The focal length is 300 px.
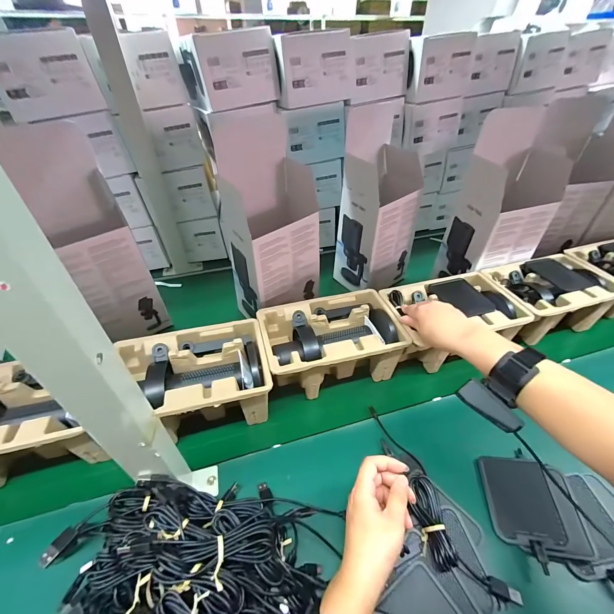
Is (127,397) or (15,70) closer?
(127,397)

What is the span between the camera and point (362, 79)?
647 mm

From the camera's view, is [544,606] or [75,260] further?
[75,260]

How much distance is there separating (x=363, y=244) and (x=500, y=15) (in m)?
1.685

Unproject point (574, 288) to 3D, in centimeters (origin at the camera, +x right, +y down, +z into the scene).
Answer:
(49.6, -3.4, 56.0)

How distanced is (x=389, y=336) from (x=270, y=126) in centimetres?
50.2

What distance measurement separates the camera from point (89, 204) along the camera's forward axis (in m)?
0.556

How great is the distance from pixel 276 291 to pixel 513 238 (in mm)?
471

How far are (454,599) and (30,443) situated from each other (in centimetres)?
49.7

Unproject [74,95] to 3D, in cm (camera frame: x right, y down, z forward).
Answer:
(-41.0, -37.2, 53.2)

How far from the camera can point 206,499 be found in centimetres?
33.8

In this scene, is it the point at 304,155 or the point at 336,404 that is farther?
the point at 304,155

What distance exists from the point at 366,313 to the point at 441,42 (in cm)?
60.7

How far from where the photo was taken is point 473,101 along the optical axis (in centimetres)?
75.8

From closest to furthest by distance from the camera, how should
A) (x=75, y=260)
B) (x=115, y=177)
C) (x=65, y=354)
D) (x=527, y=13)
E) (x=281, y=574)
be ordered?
(x=65, y=354)
(x=281, y=574)
(x=75, y=260)
(x=115, y=177)
(x=527, y=13)

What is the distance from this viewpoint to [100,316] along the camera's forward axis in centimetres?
52.7

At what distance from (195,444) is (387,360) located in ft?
1.095

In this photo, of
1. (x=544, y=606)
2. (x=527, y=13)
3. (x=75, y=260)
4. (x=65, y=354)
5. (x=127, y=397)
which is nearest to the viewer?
(x=65, y=354)

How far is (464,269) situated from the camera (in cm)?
64.6

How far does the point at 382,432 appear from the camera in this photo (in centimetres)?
45.7

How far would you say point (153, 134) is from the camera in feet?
2.003

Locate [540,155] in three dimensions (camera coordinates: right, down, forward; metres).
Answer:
(0.465, -0.302, 0.601)

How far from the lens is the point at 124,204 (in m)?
0.646
